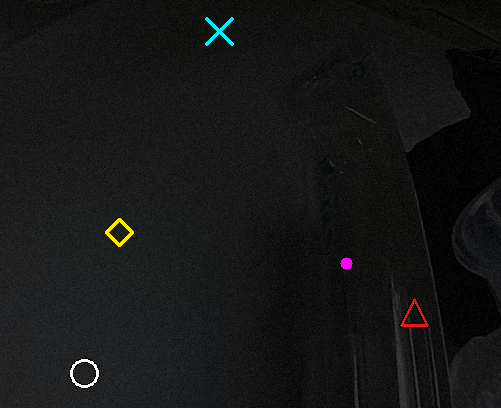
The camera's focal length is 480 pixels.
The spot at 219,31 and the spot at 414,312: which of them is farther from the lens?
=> spot at 219,31
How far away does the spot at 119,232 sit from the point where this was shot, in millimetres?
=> 205
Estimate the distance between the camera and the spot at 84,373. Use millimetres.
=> 161
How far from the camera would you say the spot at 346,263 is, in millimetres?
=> 134
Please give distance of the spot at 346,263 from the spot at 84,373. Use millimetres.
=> 103
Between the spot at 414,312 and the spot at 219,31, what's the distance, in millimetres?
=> 273
